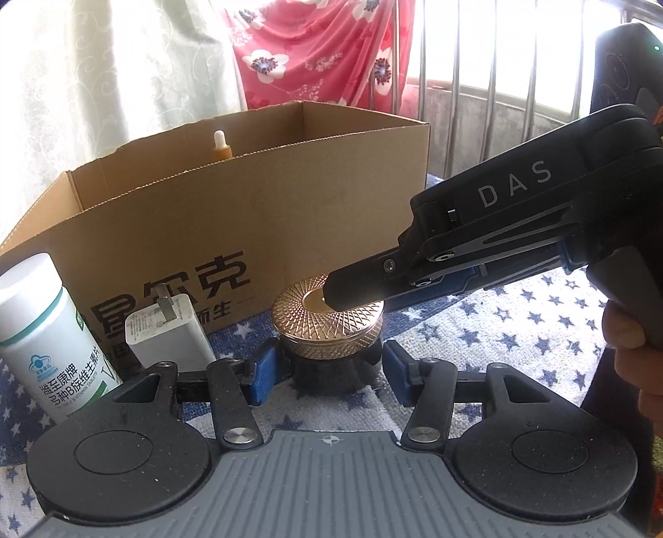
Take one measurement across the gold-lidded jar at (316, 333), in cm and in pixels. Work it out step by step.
Real size ≈ 4.5 cm
Edges: (279, 332), (379, 337)
Size in pixels = √((379 − 279)² + (337 − 332)²) = 100 px
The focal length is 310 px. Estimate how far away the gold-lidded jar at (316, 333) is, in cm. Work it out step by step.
Depth = focal length × real size / size in pixels = 310 × 4.5 / 100 = 13.9 cm
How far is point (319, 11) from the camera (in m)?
1.086
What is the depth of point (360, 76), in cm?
107.6
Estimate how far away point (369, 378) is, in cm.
16.1
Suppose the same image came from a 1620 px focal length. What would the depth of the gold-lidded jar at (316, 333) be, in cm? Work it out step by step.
Depth = focal length × real size / size in pixels = 1620 × 4.5 / 100 = 72.9 cm
